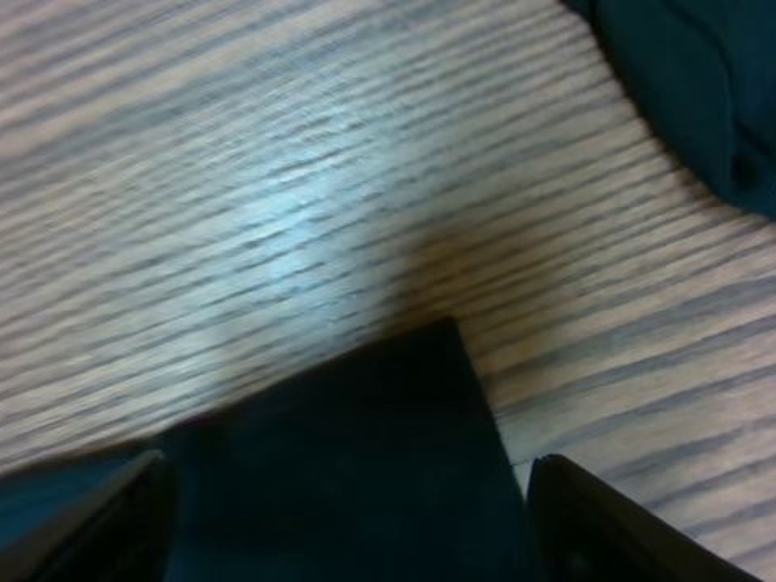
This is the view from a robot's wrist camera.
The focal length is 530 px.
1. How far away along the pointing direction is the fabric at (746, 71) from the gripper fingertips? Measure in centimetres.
approx. 4.1 centimetres
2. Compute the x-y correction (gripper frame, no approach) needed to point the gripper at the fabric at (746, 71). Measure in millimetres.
right by 78 millimetres / up by 68 millimetres
